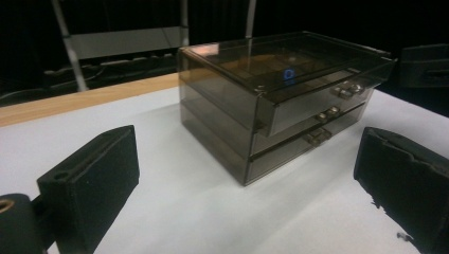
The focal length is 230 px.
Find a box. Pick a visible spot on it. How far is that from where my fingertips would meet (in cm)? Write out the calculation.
Where the fingertips would meet: pixel (244, 142), depth ≈ 11.4 cm
Box: pixel (275, 100), depth ≈ 18.0 cm
Ahead = object depth − fingertip depth = 18.0 − 11.4 = 6.6 cm
Right of the fingertips ≈ 3.0 cm
Down from the fingertips ≈ -2.9 cm
Total distance = √(ahead² + right² + down²) = √(6.6² + 3.0² + (-2.9)²) = 7.8 cm
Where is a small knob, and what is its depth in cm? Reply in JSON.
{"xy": [347, 90], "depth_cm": 23.5}
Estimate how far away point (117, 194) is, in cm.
7.6
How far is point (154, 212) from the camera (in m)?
0.203
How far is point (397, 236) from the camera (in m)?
0.201
